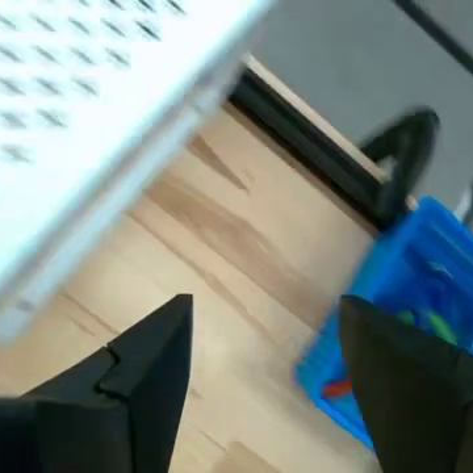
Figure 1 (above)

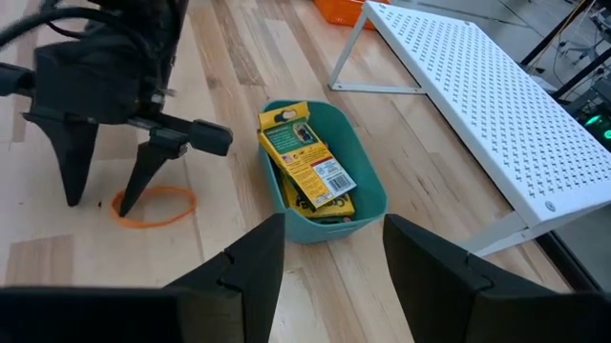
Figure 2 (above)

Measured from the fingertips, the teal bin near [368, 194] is 22.7 cm away.
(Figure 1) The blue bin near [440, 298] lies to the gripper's right.
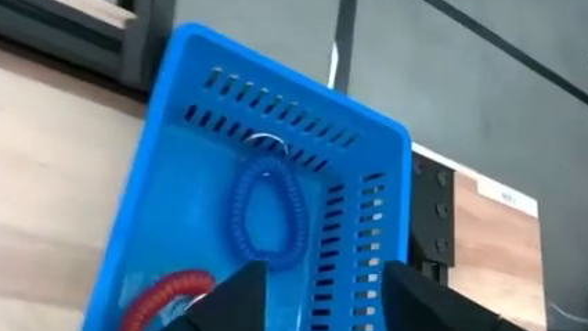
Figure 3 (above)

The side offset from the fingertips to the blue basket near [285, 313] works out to 1.0 cm left.
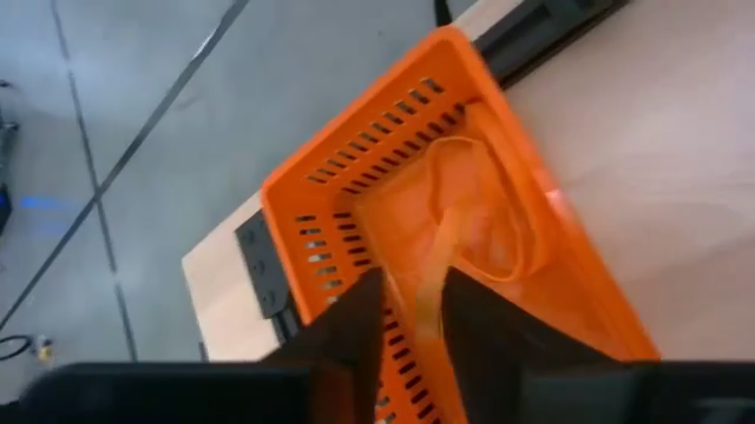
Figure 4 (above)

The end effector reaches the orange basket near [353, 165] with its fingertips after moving 2.3 cm left, 1.6 cm up and 8.4 cm forward.
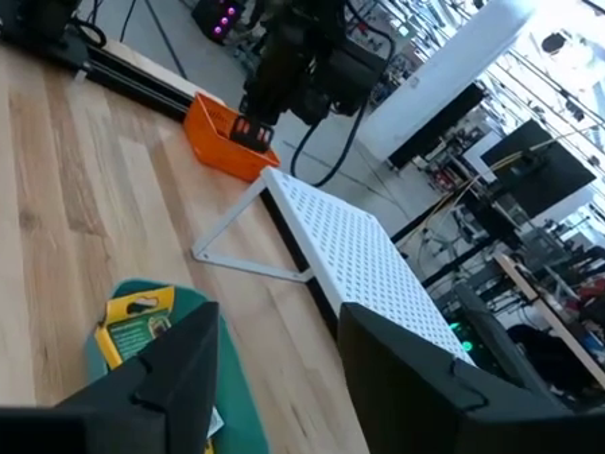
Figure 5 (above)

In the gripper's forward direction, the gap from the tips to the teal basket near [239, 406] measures 16.9 cm.
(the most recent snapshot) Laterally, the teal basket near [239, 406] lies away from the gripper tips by 1.1 cm left.
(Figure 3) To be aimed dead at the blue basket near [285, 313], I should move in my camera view down.
